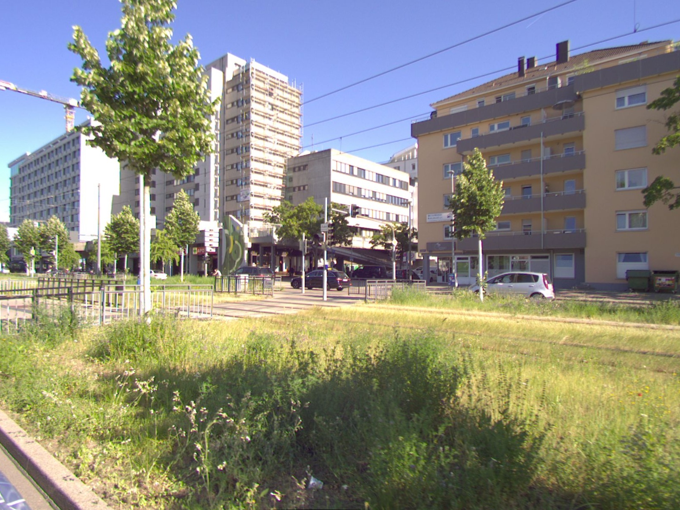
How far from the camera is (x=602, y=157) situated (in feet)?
101

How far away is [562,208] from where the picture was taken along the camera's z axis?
106 feet

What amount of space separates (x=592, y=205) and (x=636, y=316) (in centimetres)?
2209

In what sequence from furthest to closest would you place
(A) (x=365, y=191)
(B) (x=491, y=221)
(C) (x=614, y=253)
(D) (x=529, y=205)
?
(A) (x=365, y=191) > (D) (x=529, y=205) > (C) (x=614, y=253) > (B) (x=491, y=221)

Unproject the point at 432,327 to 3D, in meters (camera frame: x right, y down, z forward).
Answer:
(2.30, 1.76, 10.78)

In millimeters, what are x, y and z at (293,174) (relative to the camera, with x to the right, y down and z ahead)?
(-8645, -14184, 76412)

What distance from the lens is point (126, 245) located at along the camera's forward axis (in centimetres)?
3421

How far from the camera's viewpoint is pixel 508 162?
3610 cm

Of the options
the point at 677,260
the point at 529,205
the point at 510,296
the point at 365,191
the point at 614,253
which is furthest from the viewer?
the point at 365,191

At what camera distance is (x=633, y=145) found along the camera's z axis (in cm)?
2977

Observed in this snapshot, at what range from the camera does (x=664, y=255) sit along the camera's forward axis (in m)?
28.6

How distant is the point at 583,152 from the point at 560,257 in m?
7.95

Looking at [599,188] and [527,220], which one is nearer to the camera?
[599,188]

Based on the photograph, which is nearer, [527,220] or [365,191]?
[527,220]

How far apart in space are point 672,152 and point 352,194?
51352 mm

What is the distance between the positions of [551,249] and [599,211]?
4.41m

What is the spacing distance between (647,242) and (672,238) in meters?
1.32

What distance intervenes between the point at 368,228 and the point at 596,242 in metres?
50.2

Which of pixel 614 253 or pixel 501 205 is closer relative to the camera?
pixel 501 205

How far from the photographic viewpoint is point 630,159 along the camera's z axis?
2986 centimetres

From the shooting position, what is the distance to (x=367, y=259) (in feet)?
218

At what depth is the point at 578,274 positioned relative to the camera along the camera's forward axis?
32871mm

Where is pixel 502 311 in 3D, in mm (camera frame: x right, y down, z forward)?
(5182, 1780, 13954)
